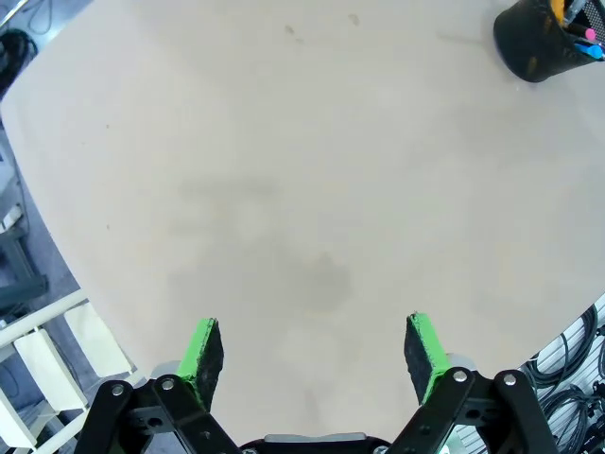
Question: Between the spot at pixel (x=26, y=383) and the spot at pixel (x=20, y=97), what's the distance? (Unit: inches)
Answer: 56 inches

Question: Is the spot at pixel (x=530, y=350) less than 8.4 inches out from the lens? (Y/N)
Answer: N

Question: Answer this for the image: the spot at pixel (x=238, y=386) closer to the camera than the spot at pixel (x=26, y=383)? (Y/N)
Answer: Y

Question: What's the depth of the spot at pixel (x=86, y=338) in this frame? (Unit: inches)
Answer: 38 inches

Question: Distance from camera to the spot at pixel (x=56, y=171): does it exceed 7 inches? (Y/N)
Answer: Y

